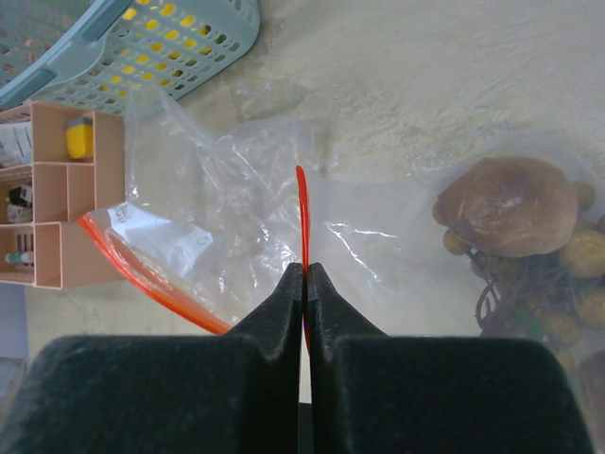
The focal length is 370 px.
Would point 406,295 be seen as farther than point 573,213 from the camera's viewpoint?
Yes

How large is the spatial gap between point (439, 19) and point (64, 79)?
34.9 centimetres

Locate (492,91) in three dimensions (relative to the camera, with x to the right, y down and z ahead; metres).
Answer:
(0.152, -0.117, 0.306)

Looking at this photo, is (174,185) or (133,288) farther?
(133,288)

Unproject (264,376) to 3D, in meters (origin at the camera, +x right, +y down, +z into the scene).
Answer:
(-0.005, 0.017, 0.044)

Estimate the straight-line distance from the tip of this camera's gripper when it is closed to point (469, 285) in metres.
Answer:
0.219

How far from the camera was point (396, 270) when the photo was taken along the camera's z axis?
0.347 meters

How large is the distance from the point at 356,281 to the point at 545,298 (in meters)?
0.159

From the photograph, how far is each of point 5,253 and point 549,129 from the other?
2.748ft

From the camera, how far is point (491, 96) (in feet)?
1.004

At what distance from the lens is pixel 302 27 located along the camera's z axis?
391mm

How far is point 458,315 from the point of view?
12.63 inches

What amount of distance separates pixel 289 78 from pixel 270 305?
353 mm

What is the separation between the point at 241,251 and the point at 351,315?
352mm

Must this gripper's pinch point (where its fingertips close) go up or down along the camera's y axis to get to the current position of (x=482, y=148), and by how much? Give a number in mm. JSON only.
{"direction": "up", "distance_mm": 86}

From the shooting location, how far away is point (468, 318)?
31.7 cm

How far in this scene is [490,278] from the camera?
0.307 meters

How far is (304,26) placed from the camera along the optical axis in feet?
1.277

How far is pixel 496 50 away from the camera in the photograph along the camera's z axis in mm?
303

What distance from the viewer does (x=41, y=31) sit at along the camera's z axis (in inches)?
17.29

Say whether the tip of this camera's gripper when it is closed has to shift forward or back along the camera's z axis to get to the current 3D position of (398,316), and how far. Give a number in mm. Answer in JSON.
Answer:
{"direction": "forward", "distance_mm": 197}

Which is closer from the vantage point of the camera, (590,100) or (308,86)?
(590,100)

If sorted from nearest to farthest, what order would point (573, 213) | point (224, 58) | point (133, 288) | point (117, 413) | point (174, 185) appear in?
1. point (117, 413)
2. point (573, 213)
3. point (224, 58)
4. point (174, 185)
5. point (133, 288)

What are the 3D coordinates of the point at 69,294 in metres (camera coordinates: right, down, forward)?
(-0.396, 0.103, 0.607)

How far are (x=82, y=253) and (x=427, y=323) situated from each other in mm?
428

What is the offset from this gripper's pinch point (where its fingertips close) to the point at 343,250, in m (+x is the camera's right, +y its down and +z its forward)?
(0.036, 0.002, 0.222)

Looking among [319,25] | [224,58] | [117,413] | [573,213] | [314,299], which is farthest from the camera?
[224,58]
